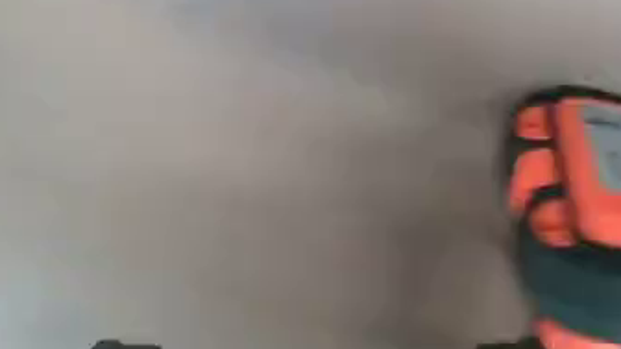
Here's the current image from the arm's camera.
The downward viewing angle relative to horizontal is 69 deg.
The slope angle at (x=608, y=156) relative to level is 66 deg.
